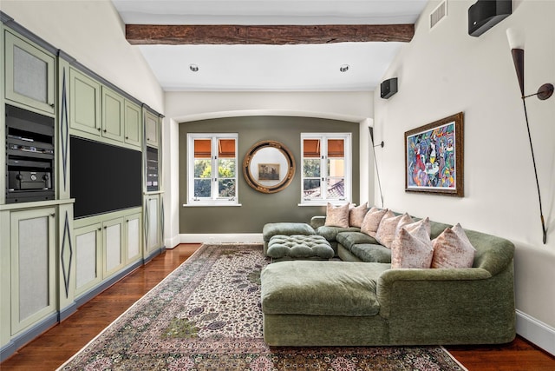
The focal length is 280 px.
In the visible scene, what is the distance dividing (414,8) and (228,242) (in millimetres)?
4644

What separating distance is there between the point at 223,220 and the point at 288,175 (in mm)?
1536

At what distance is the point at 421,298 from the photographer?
197 centimetres

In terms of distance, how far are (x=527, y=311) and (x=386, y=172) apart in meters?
2.72

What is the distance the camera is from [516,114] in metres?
2.20

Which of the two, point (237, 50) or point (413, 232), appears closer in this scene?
point (413, 232)

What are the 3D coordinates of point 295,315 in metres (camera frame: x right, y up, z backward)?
(0.12, -0.91, -1.95)

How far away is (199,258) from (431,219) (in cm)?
325

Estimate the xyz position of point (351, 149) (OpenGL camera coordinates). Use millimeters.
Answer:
(1461, 700, -5516)

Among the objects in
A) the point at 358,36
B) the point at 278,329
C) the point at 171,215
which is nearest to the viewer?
the point at 278,329

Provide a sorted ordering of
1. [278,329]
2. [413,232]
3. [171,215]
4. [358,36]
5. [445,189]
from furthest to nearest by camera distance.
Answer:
1. [171,215]
2. [358,36]
3. [445,189]
4. [413,232]
5. [278,329]

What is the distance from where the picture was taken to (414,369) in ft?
5.88

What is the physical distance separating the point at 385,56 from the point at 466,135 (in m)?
2.10

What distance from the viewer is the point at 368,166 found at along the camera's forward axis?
5.15m

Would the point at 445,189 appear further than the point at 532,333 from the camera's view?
Yes

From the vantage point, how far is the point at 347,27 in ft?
12.1

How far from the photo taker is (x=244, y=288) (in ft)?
10.2

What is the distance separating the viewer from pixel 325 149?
5559 mm

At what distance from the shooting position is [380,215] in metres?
3.94

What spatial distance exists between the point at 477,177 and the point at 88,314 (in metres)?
3.80

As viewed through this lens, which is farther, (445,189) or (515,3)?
(445,189)

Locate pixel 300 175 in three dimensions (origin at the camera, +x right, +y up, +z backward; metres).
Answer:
(0.45, 0.19, -5.49)

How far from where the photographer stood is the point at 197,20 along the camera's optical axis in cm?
365
